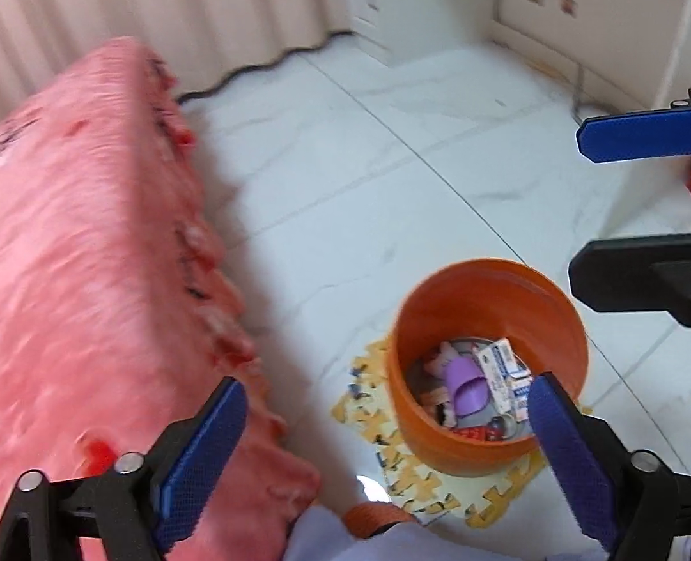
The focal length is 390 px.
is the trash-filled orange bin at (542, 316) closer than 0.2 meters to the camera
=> no
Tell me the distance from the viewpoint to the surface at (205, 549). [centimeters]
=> Somewhere near 22 centimeters.
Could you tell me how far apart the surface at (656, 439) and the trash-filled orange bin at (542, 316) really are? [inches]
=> Best guess: 17 inches.
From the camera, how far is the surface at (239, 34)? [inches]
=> It's roughly 54 inches from the lens.
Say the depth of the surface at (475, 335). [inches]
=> About 25 inches.
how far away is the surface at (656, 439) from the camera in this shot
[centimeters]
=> About 55 centimeters.
